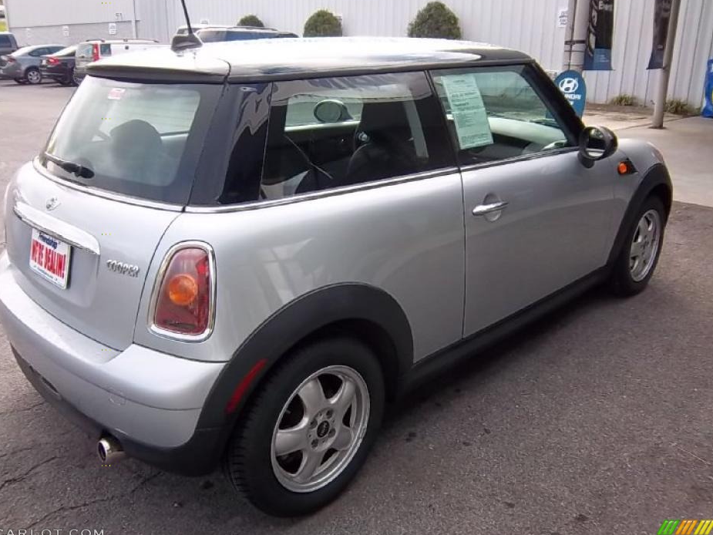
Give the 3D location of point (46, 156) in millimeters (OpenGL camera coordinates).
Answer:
(-1307, 466, -2653)

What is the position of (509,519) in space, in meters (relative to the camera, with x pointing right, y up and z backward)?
(0.55, -0.90, -2.31)

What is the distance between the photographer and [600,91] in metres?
14.5

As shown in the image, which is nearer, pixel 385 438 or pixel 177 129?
pixel 177 129

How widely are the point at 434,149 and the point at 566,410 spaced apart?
1373 millimetres

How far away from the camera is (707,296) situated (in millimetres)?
4243

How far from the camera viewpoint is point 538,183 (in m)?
3.03

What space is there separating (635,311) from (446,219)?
2076mm

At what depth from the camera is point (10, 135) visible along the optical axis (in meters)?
11.3

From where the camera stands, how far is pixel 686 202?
21.5ft

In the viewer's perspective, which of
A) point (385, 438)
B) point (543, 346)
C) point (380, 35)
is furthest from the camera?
point (380, 35)

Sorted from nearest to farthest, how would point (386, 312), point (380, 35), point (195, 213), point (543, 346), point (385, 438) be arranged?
point (195, 213)
point (386, 312)
point (385, 438)
point (543, 346)
point (380, 35)

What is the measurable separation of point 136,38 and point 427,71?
28.9m

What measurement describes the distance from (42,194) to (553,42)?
14.7m

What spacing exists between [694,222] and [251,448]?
5.22 metres

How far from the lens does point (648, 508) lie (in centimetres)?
238

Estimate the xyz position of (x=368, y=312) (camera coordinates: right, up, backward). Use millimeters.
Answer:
(44, -160, -2273)

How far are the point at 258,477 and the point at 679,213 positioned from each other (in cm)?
546

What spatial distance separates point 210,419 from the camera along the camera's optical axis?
1.93 m

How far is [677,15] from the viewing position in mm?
10824

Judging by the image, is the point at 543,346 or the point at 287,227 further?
the point at 543,346

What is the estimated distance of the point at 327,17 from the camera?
1966 cm

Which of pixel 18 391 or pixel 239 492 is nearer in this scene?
pixel 239 492
